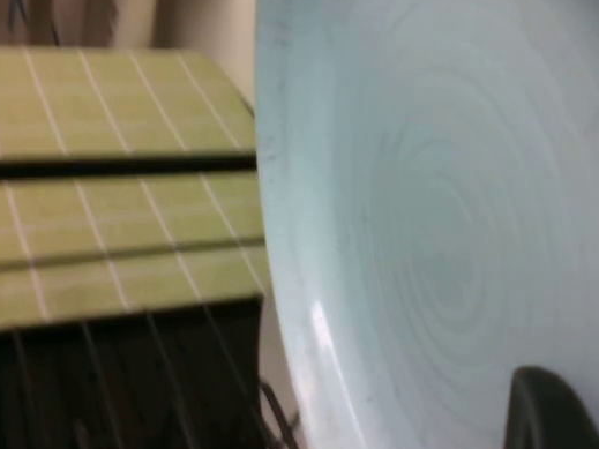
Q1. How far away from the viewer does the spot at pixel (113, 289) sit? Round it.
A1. About 35 cm

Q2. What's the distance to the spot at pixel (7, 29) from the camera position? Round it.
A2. About 138 cm

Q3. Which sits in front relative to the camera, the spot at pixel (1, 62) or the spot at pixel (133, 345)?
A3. The spot at pixel (133, 345)

